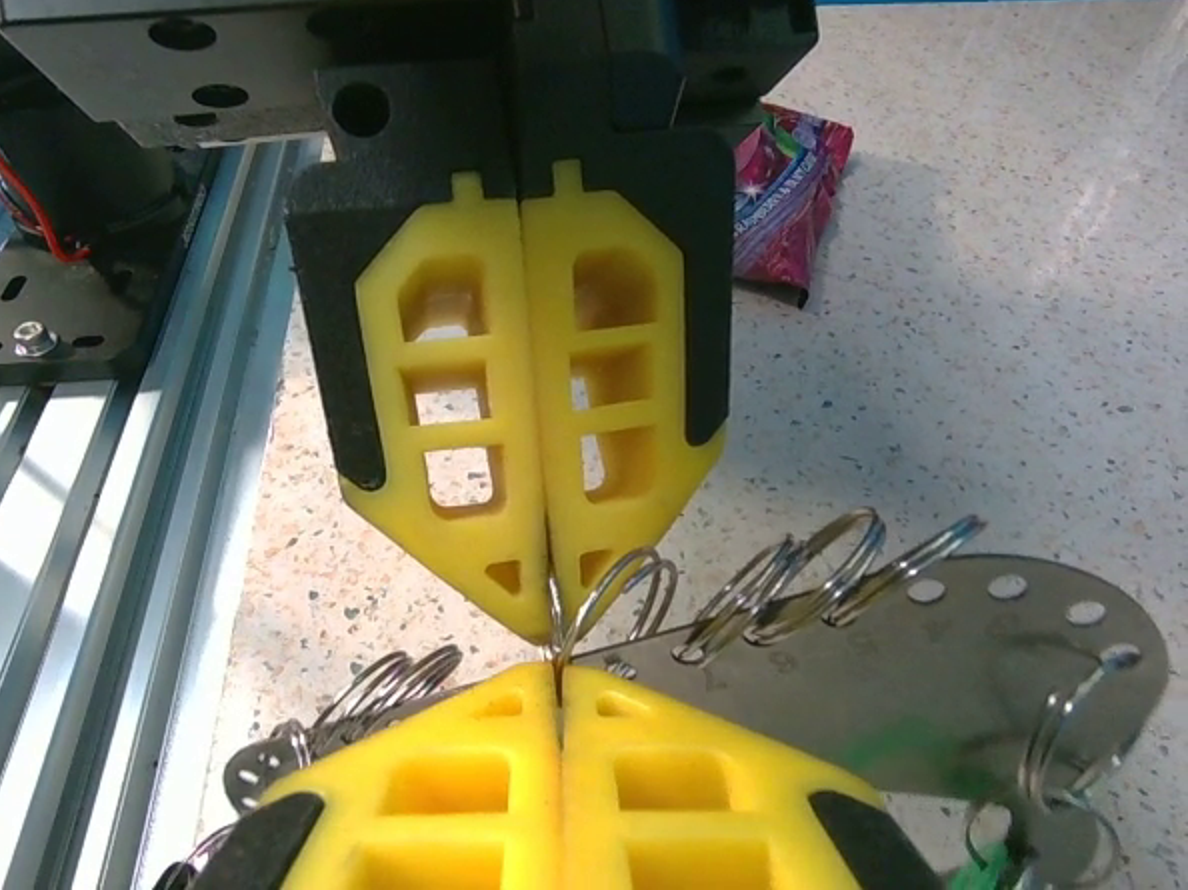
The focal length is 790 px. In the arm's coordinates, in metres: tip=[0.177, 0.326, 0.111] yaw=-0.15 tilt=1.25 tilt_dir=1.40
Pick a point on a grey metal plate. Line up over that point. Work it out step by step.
Grey metal plate: at (1029, 669)
Where the gripper would land: below the image
Error right in the image ≈ 0.065 m
Error up in the image ≈ 0.010 m
Image right, in the arm's axes = (cos(yaw), sin(yaw)) = (cos(-0.15), sin(-0.15)) = (0.989, -0.149)
Image up, in the arm's axes = (-sin(yaw), cos(yaw)) = (0.149, 0.989)
Move = error right × image right + error up × image up = 0.065 × (0.989, -0.149) + 0.010 × (0.149, 0.989) = (0.066, 0.000) m
Target = tip + move = (0.177, 0.326) + (0.066, 0.000) = (0.243, 0.326) m
Length of the move = √(0.066² + 0.000²) = 0.066 m
Lined up before moving (within 0.02 m)? 0.066 ≥ 0.02, so no
